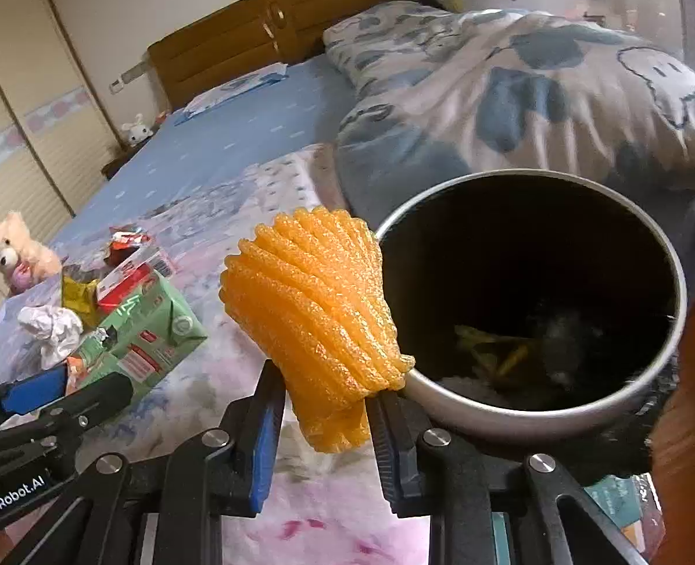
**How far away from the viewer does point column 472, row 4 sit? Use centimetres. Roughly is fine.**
It's roughly 119 cm from the lens.

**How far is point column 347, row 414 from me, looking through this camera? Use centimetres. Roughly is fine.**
The depth is 11 cm.

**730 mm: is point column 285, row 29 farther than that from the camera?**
yes

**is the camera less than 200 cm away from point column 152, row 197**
yes

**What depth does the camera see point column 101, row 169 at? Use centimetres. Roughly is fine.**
198 cm, roughly.

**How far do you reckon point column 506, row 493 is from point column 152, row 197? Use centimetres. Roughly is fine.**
My estimate is 100 cm.

